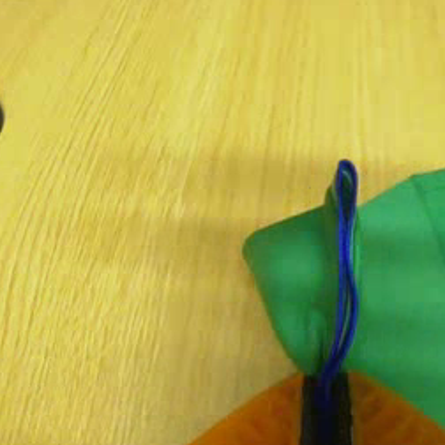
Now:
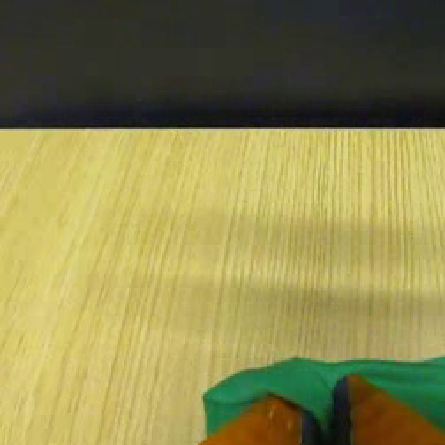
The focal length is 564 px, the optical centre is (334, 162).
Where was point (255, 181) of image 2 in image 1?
[375, 15]
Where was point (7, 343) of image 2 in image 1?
[149, 150]
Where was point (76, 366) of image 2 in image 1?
[227, 163]
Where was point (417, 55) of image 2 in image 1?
out of view
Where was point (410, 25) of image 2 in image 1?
out of view
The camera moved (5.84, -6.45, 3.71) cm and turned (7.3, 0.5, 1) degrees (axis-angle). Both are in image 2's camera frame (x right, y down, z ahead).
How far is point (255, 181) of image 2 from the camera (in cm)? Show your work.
Match in image 1: (375, 15)
Lens distortion: too large to triangulate
Depth by eye ≈ 27.8 cm
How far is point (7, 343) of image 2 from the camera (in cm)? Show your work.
Match in image 1: (149, 150)
Lens distortion: too large to triangulate
Depth by eye ≈ 21.0 cm
